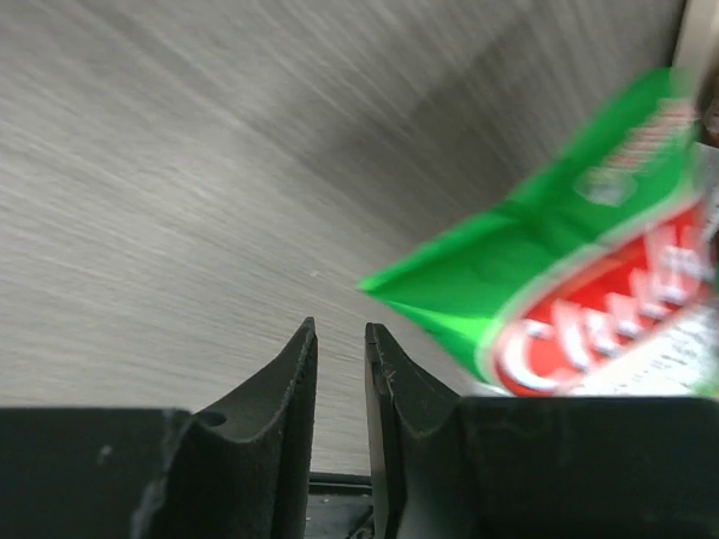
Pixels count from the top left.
In this image, the depth of point (x=611, y=55) is roughly 33.5 cm.
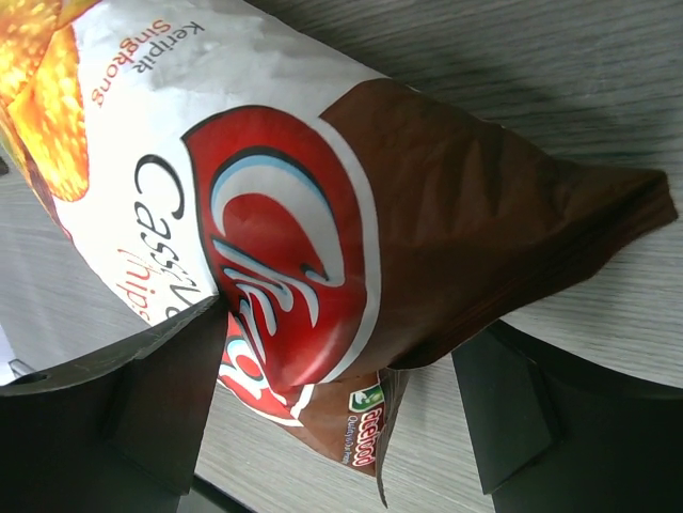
In this image, the depth of point (x=478, y=43) is roughly 12.9 cm.
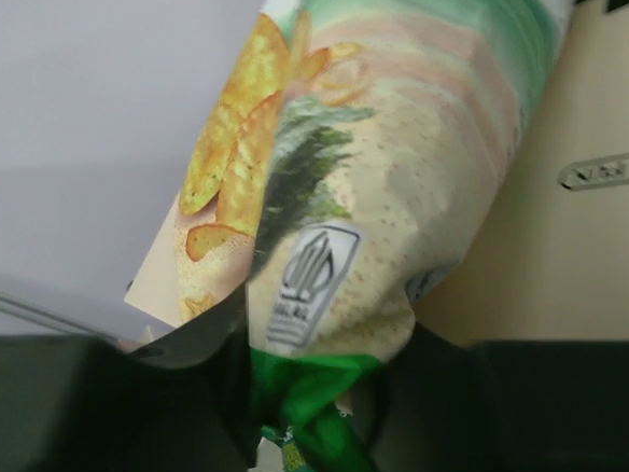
In this image, the depth of point (x=154, y=11) is roughly 46.1 cm.
